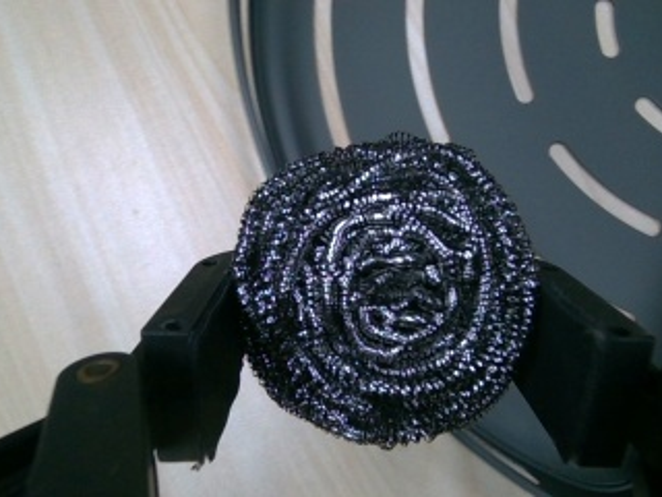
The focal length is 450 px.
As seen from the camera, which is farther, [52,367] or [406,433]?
[52,367]

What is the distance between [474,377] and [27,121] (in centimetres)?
22.1

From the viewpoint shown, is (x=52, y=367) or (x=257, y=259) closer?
(x=257, y=259)

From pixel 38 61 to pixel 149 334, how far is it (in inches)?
7.87

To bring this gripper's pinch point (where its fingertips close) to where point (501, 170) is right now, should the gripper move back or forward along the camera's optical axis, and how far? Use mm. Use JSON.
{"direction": "forward", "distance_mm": 78}

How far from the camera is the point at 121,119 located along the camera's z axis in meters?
0.20

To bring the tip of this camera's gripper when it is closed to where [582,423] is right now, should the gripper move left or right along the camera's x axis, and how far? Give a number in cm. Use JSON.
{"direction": "right", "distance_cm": 3.0}

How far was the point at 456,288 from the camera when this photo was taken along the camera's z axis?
6.9cm

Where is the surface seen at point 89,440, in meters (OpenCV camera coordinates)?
(-0.028, 0.022, 0.052)

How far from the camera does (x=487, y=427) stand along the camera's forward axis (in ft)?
0.61

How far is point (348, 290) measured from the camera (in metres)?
0.07

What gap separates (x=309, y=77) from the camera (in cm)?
19.4

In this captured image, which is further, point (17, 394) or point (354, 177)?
point (17, 394)

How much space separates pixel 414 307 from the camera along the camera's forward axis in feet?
0.22

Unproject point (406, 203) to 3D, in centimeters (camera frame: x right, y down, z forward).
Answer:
(1.1, -0.7, 6.8)

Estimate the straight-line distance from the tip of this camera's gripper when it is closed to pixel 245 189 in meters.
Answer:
0.10

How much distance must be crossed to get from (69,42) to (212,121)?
0.251 ft

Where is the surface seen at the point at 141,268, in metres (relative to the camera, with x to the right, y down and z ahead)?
(-0.083, 0.009, 0.196)

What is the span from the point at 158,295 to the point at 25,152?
90 millimetres

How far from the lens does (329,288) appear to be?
0.07 m

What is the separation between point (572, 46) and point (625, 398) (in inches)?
6.87

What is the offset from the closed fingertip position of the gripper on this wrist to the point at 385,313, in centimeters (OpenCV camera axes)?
(0.0, 0.3, -4.5)

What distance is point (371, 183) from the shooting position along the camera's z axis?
0.07 meters

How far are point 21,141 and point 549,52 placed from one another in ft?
0.77

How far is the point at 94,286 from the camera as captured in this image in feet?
0.65
